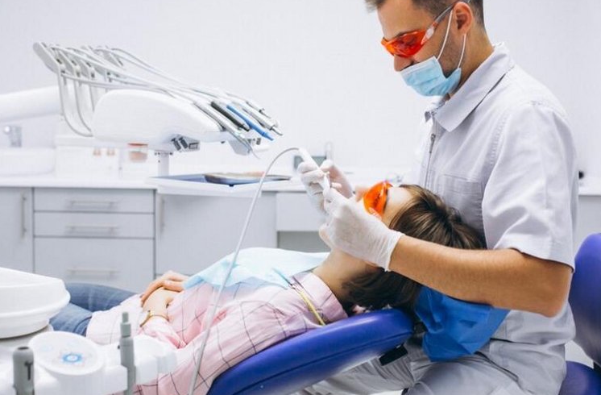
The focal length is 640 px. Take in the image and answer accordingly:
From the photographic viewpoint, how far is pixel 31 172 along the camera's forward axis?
3.29m

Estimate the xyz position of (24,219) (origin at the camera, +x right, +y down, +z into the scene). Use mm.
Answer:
(-1274, 102, 2958)

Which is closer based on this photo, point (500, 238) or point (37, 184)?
point (500, 238)

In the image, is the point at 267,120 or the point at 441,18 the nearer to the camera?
the point at 267,120

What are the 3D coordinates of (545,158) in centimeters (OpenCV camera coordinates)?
(49, -8, 129)

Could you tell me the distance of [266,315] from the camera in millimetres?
1341

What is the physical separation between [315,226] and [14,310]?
1.90 meters

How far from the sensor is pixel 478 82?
149cm

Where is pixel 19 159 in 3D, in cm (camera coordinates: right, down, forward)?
(-143, -20, 325)

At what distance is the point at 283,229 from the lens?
9.74ft

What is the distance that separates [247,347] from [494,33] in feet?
8.86

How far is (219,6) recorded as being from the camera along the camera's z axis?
341 cm

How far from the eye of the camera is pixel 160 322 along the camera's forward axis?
152 cm

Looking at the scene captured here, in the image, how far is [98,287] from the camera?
72.4 inches

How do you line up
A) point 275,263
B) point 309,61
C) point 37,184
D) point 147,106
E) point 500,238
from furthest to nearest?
point 309,61, point 37,184, point 275,263, point 500,238, point 147,106

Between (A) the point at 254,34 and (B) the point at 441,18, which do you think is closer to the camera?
(B) the point at 441,18

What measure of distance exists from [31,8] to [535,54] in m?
2.72

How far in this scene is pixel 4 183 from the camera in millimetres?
2909

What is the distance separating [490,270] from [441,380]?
285 mm

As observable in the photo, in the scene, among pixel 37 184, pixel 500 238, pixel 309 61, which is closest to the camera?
pixel 500 238

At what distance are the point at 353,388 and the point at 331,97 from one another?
2.07 meters

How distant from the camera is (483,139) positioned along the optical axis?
143cm

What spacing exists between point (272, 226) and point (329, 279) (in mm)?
1490
